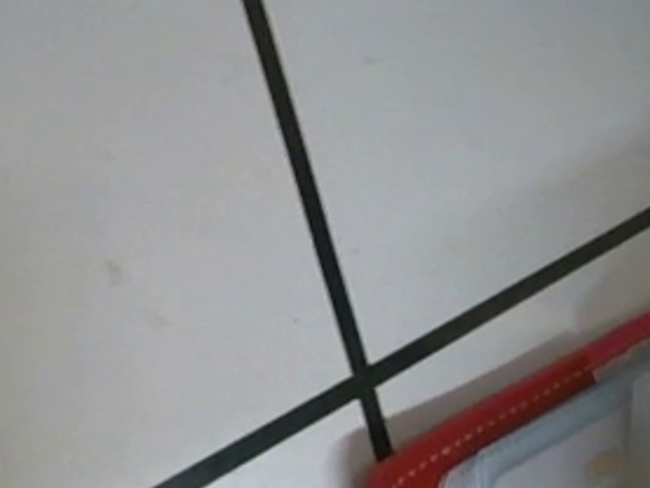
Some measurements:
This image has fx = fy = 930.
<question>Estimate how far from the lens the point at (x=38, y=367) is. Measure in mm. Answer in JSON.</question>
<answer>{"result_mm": 116}</answer>
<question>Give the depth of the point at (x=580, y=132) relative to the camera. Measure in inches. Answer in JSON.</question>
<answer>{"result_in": 7.3}</answer>
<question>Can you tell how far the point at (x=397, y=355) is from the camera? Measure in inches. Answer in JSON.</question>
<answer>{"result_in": 6.1}</answer>
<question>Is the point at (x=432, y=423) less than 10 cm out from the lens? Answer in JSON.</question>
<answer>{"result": false}</answer>
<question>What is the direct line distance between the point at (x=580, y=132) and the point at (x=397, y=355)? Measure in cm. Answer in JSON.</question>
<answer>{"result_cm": 6.1}</answer>
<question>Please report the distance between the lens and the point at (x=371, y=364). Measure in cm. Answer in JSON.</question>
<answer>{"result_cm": 15.2}</answer>
